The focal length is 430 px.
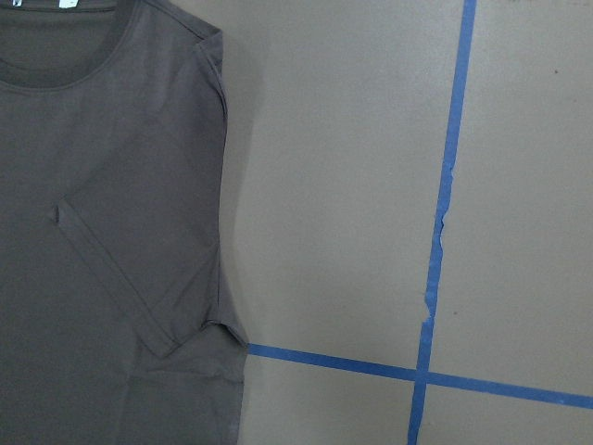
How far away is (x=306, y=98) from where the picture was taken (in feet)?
1.240

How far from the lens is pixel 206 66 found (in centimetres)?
38.9

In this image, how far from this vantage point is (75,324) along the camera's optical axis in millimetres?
393

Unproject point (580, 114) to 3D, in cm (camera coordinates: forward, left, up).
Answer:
(34.9, -23.1, 8.7)

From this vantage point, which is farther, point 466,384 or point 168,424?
point 168,424

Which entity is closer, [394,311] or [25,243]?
[394,311]

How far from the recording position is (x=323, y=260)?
14.64 inches

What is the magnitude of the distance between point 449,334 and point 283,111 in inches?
9.37

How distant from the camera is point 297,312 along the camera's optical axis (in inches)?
14.68

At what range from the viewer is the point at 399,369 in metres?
0.361

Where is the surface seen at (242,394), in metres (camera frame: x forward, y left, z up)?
(0.376, 0.049, -0.152)

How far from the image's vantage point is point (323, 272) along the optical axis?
371mm

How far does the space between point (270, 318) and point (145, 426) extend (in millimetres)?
150

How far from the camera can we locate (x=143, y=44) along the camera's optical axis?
1.303 feet

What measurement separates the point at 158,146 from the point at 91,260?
0.122 meters

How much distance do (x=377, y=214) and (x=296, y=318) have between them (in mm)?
114

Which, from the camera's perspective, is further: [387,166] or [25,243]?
[25,243]

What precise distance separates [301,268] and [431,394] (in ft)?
0.493

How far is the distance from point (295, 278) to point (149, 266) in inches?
5.21

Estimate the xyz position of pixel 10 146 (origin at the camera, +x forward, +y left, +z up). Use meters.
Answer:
(0.409, 0.275, 0.072)

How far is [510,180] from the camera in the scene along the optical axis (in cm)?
35.5
